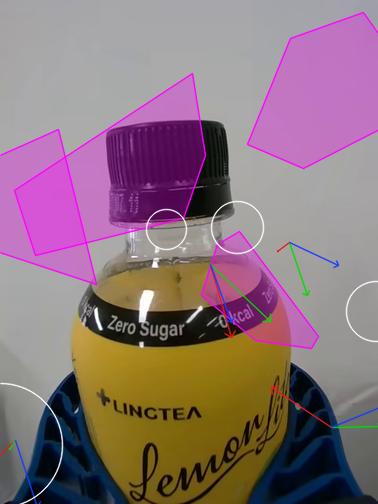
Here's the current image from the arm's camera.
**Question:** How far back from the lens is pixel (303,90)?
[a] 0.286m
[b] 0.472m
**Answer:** a

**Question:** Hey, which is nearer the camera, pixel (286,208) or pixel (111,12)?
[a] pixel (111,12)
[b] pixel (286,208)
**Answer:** b

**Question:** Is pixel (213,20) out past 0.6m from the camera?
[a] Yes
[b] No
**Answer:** b

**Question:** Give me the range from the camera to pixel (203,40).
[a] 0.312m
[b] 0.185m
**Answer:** a

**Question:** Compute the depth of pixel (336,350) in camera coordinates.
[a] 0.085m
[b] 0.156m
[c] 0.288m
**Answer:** c

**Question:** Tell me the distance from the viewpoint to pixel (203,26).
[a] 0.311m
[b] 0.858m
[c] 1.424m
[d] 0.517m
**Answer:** a

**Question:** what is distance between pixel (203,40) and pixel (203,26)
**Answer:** 0.013m

